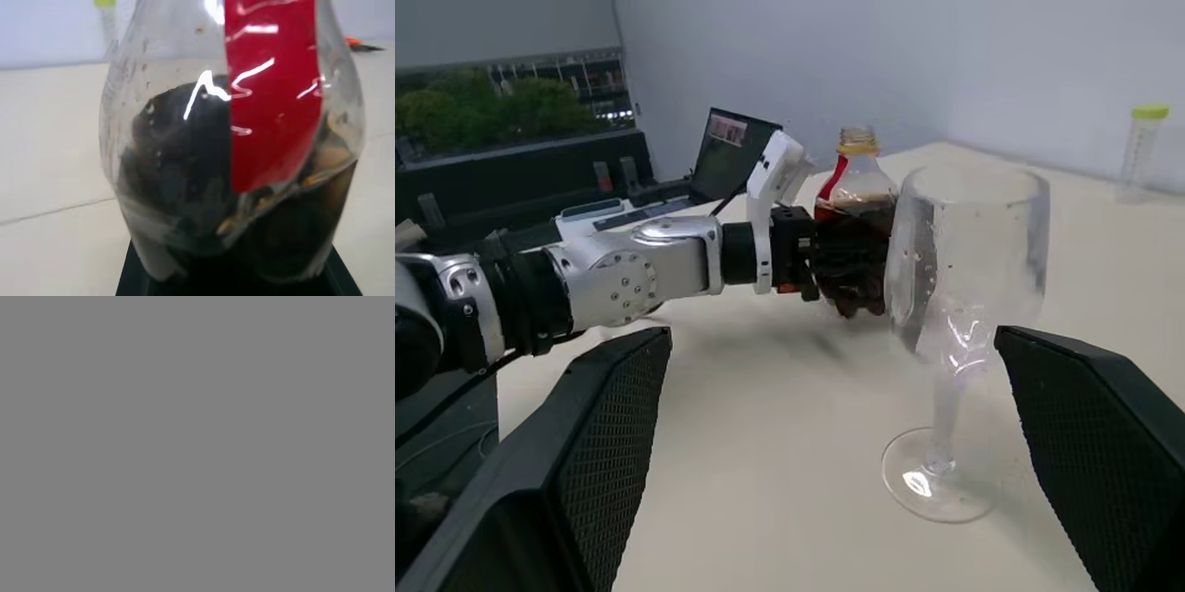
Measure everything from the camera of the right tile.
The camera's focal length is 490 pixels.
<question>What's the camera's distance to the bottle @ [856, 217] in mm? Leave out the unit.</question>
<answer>360</answer>
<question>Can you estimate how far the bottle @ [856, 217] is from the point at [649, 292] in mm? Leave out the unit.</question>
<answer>159</answer>
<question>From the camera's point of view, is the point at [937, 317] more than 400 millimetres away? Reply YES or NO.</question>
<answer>NO</answer>
